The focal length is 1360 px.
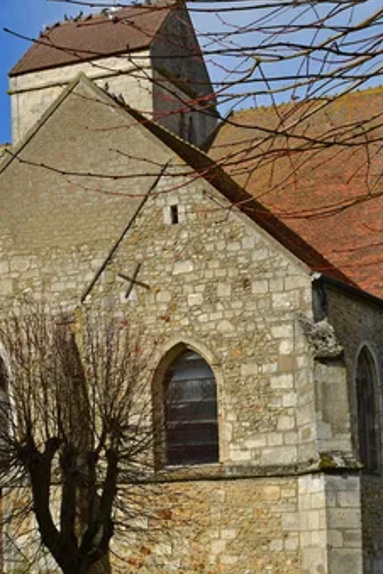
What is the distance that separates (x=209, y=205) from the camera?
21951mm

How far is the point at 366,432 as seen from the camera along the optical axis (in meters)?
22.6

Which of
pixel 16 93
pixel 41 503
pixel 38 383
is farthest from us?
pixel 16 93

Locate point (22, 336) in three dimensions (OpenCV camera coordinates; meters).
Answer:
(-2.71, 0.79, 21.80)

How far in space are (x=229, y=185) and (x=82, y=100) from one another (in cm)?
293

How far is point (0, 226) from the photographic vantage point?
923 inches

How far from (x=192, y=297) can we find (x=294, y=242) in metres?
2.12

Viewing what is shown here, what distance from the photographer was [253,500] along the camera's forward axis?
67.4 ft

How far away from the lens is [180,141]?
81.8 feet

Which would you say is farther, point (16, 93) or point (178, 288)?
point (16, 93)

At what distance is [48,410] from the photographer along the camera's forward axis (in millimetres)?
19146

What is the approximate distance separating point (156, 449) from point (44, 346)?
2.42 m

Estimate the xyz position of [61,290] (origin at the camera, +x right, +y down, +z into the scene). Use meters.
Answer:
(-2.17, 0.05, 22.74)

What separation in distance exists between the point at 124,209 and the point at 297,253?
10.2ft

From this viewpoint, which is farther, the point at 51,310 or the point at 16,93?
the point at 16,93

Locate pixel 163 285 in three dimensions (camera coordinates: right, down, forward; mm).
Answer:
(-448, -27, 21849)

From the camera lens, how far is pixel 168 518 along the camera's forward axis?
2091 centimetres

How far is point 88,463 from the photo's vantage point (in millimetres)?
17144

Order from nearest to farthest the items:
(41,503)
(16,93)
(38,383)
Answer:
(41,503)
(38,383)
(16,93)

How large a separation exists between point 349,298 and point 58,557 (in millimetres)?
7983

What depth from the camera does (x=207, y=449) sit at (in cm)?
2137

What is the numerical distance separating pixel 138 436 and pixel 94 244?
12.1 feet

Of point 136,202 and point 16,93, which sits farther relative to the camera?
point 16,93
